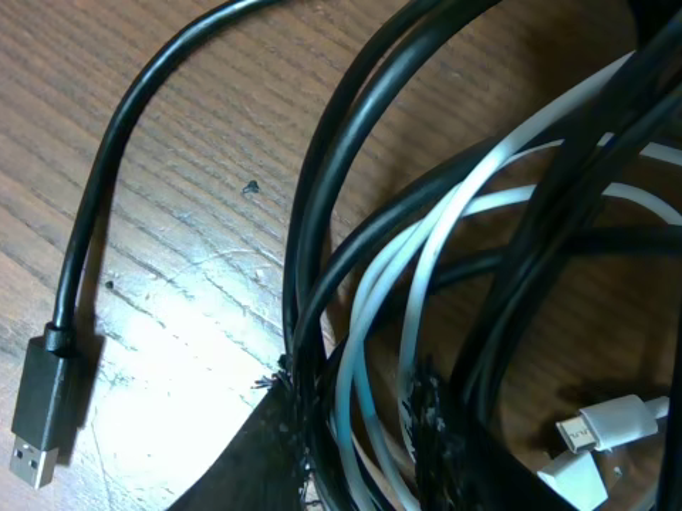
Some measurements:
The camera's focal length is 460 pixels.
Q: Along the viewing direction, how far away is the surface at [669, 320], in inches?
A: approximately 4.7 inches
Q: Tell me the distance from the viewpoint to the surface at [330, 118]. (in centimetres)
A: approximately 11.5 centimetres
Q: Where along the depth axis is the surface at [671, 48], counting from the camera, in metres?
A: approximately 0.077 metres
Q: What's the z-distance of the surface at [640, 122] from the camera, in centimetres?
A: approximately 8.3 centimetres
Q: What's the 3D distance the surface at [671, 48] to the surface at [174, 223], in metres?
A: approximately 0.115 metres
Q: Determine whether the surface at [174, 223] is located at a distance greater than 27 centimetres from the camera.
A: no
